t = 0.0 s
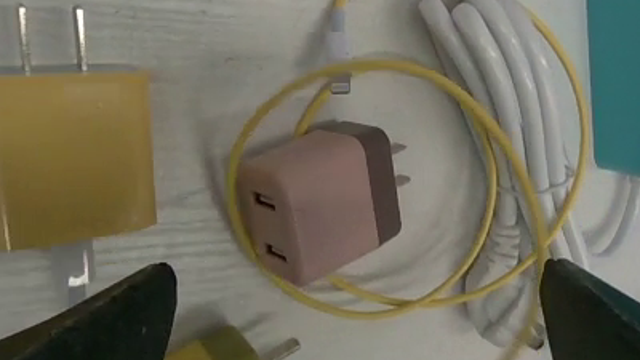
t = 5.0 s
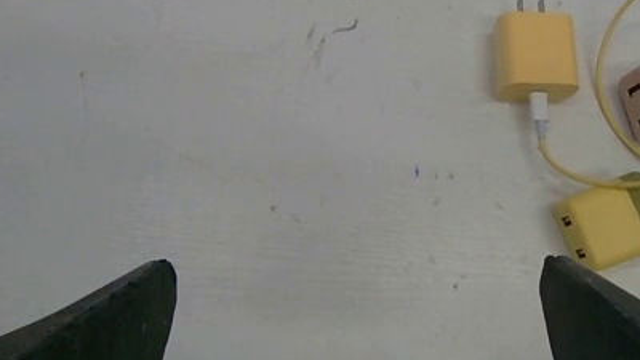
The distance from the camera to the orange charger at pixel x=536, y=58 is 330 mm.
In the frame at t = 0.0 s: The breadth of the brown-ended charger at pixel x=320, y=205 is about 51 mm.
